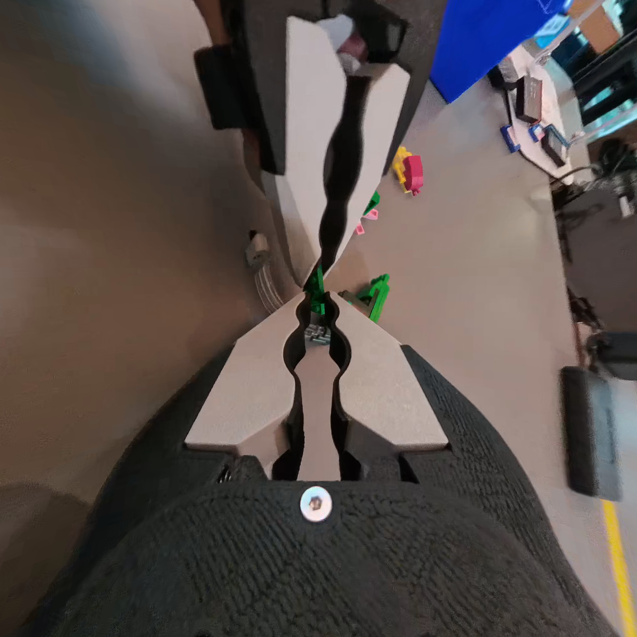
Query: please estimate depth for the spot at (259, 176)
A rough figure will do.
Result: 13 cm.
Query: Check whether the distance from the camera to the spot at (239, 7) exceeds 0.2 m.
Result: No.
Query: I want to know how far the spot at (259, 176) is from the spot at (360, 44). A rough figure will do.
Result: 7 cm.
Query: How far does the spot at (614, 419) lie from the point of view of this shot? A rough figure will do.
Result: 35 cm.
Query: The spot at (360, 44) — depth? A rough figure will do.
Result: 11 cm.
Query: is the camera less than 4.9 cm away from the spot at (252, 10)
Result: No.
